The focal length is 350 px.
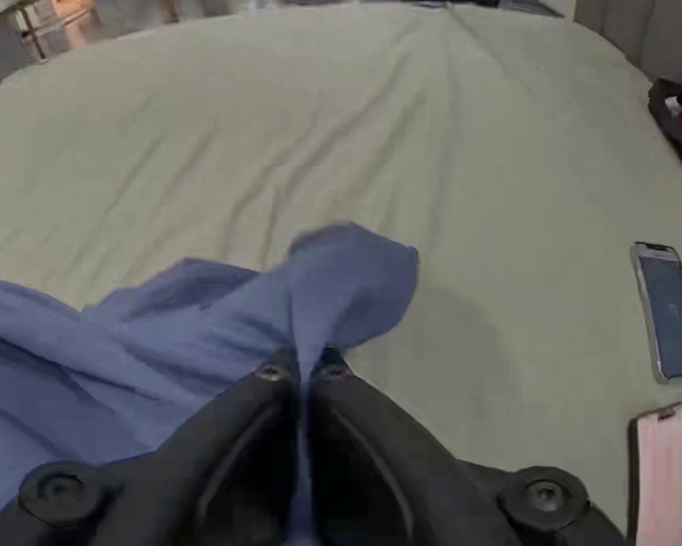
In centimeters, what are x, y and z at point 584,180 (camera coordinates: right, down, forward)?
(28.1, -9.0, 32.5)

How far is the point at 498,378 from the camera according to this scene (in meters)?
0.232

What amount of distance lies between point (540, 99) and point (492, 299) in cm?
35.3

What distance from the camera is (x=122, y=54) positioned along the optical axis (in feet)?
2.101

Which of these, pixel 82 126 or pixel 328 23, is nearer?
pixel 82 126

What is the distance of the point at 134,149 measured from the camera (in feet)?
1.271

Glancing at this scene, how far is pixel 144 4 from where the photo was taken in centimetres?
303.7

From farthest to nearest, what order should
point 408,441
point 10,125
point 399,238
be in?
point 10,125
point 399,238
point 408,441

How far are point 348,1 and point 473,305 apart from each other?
2.733 m

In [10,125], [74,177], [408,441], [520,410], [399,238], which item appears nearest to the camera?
[408,441]

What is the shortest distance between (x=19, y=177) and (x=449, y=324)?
2.072 feet

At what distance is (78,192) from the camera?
0.347m

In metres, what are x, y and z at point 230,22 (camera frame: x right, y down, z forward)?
(-0.275, -0.622, 0.682)

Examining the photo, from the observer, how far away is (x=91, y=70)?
1.989ft

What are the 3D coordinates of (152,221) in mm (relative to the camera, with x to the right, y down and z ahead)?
(-193, -47, 316)

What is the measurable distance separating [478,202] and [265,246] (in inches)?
8.06

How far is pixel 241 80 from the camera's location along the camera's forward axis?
1.557ft

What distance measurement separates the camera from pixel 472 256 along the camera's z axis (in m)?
0.285

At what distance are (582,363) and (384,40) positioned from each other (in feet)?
1.985

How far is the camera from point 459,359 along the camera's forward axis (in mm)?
241

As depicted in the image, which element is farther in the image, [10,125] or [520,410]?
[10,125]

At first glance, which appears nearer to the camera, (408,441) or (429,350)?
(408,441)

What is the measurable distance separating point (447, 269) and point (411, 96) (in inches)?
10.78
